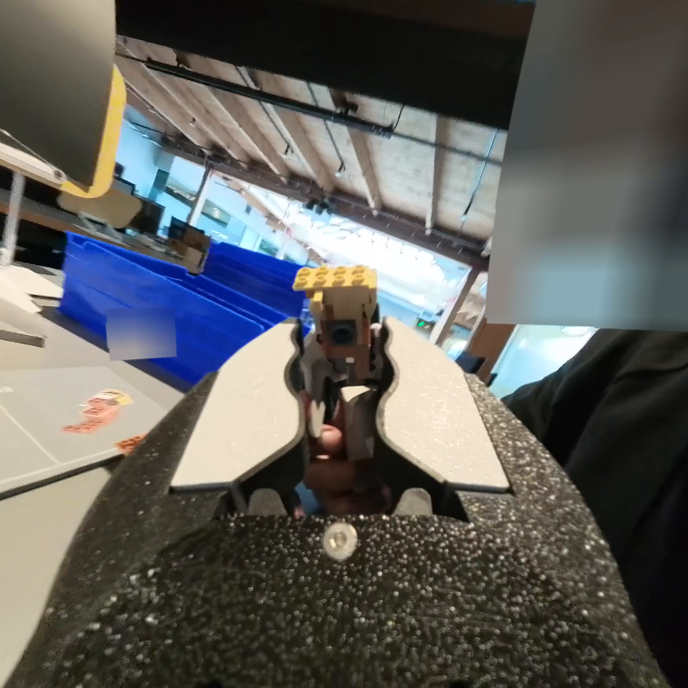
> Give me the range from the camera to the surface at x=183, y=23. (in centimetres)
241.3
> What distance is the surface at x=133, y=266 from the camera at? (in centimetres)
33.7
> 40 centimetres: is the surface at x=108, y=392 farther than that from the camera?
No.
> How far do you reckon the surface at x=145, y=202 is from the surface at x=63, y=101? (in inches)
104.3
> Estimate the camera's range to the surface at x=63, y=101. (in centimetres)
42.6
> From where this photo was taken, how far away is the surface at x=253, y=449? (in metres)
0.068
